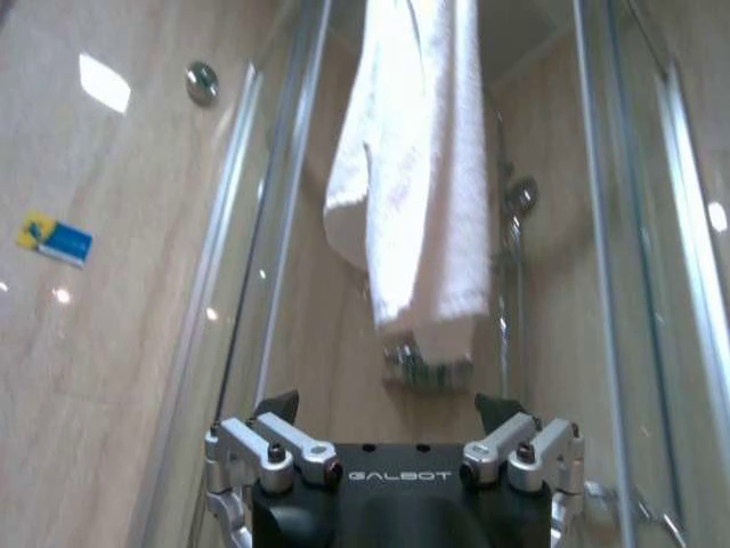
What's the distance from my viewpoint to point (682, 39)? 982 mm
Could you estimate how far point (157, 176) is from the camera? 940 mm
Hey, which is nearer the camera, point (525, 51) or point (83, 494)? point (83, 494)
